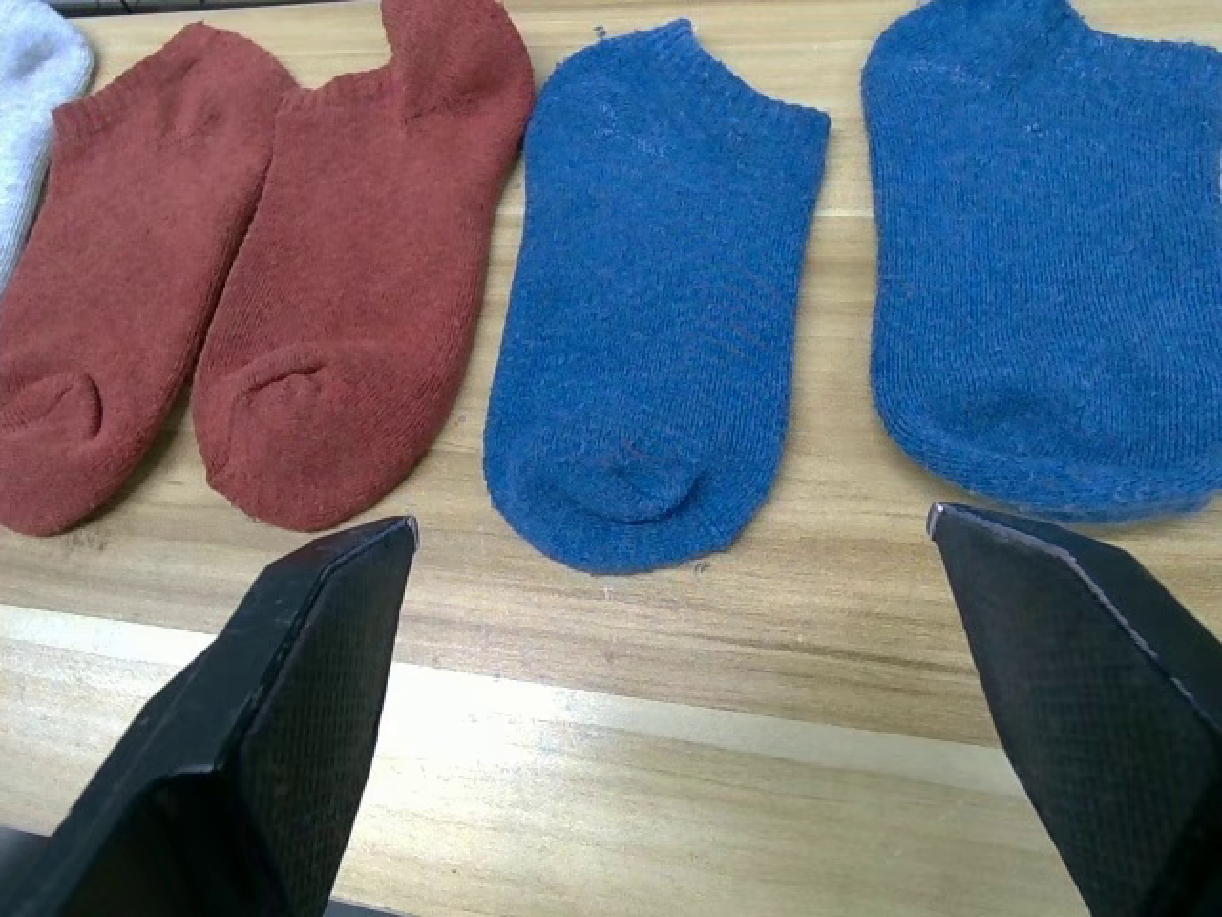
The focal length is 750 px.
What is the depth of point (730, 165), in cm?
22.5
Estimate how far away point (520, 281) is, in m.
0.23
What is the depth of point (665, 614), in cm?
18.3
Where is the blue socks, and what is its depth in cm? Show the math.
Position in the image: (652, 325)
Edge pixels: (514, 278), (795, 318)
Apparent size = sqrt((795 - 514)**2 + (318 - 278)**2) = 284 px
Physical size ~ 8.5 cm
Distance = focal length * physical size / apparent size = 750 * 8.5 / 284 = 22.4 cm
